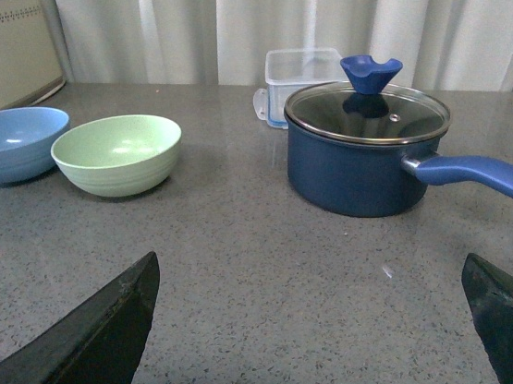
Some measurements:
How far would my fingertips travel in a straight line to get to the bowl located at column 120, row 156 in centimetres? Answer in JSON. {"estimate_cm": 42.1}
